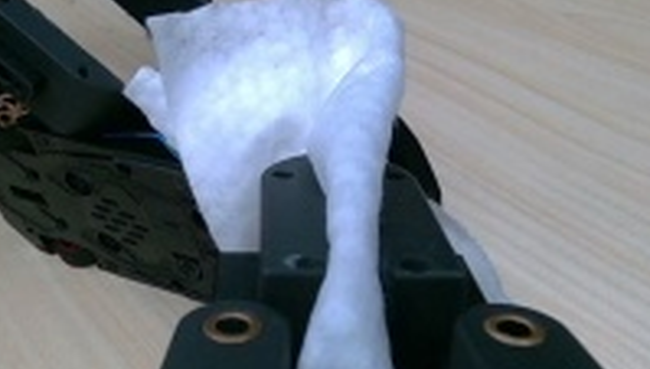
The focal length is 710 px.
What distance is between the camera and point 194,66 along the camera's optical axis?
13.8 cm

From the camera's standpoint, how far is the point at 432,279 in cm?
8.0

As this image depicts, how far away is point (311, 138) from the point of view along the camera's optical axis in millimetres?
111

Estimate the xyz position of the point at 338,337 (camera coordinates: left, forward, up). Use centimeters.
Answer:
(-0.1, 7.5, -1.6)

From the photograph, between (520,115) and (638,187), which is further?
(520,115)

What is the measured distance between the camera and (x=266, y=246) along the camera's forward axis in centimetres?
8.2

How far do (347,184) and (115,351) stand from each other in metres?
0.14

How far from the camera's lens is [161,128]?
6.74 inches

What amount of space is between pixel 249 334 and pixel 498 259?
16.3 centimetres

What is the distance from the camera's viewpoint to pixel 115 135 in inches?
6.94

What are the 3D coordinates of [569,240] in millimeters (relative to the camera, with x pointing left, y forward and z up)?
(-74, 224, -17)

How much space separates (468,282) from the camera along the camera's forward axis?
0.08 metres

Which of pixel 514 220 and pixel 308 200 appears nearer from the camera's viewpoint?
pixel 308 200

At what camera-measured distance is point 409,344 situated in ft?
0.27

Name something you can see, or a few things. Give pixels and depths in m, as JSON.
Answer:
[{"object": "white wet wipe", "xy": [354, 200], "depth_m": 0.090}]

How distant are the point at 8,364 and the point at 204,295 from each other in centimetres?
6.4

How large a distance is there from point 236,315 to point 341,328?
11 mm

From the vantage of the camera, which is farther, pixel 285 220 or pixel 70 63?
pixel 70 63
